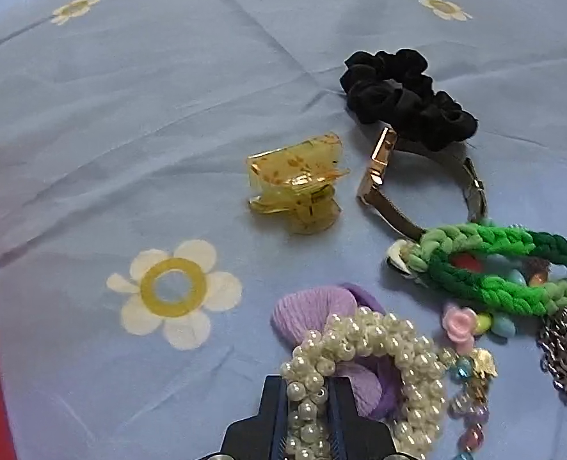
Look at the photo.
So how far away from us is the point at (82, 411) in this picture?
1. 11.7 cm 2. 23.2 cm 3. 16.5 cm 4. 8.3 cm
1.
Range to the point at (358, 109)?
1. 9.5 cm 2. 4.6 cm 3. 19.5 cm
3.
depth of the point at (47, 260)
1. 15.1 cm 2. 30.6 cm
1.
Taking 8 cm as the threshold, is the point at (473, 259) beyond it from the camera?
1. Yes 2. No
1.
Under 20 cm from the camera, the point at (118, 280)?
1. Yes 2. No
1.
